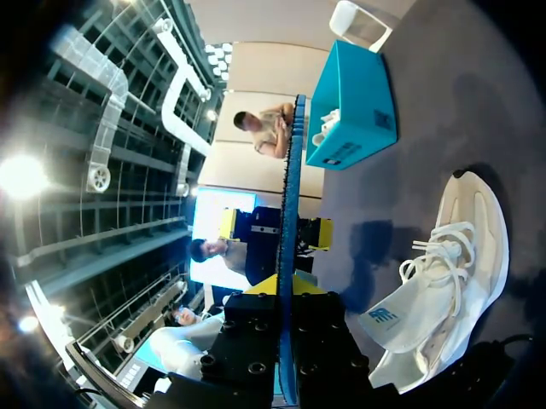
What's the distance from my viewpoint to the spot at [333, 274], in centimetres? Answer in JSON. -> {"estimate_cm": 61.5}
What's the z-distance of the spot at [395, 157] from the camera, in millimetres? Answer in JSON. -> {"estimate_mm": 325}
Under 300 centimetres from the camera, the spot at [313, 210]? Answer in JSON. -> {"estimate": true}
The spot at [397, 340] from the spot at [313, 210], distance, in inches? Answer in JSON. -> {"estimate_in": 75.2}
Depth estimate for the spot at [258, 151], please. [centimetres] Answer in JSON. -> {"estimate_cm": 158.8}
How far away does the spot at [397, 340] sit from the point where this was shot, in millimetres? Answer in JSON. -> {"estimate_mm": 79}
